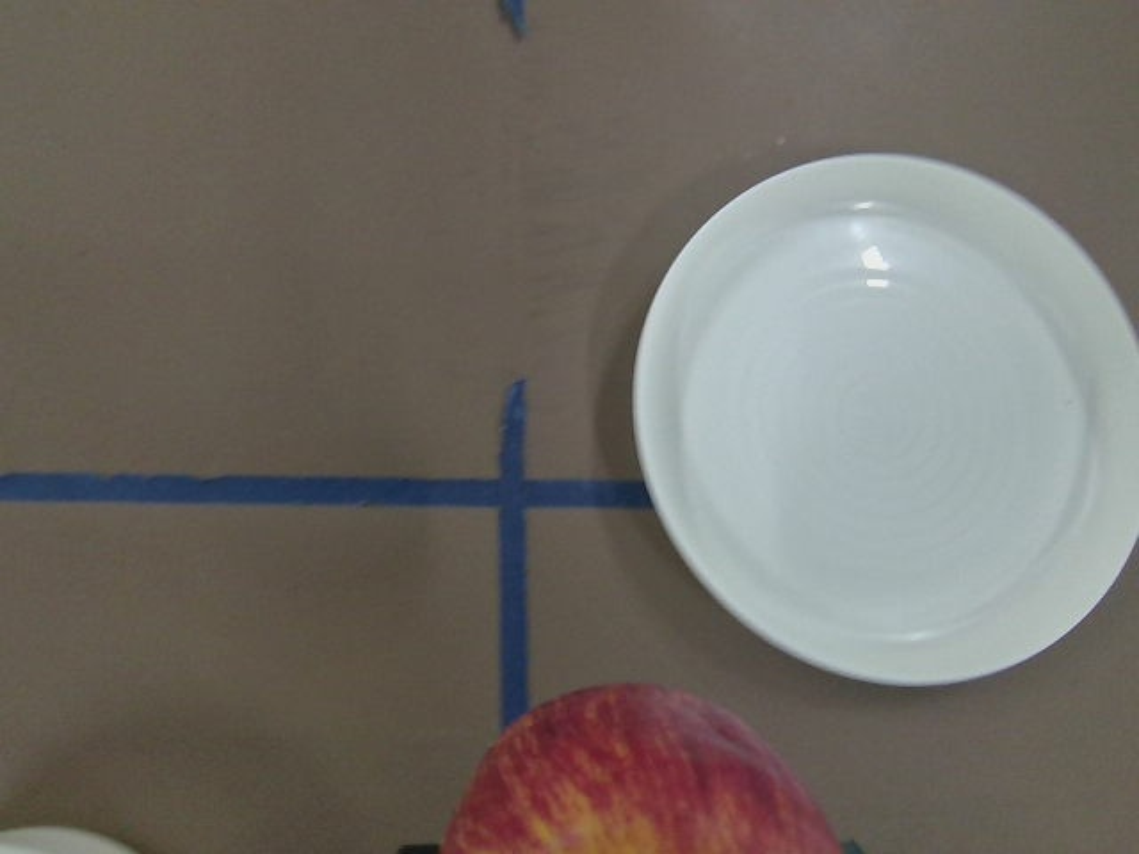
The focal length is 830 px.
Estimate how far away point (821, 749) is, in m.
0.290
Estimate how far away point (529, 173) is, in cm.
30.3
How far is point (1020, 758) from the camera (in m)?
0.295
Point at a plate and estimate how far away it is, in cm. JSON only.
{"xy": [887, 372], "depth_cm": 30.2}
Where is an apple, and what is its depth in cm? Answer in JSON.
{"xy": [614, 769], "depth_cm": 13.7}
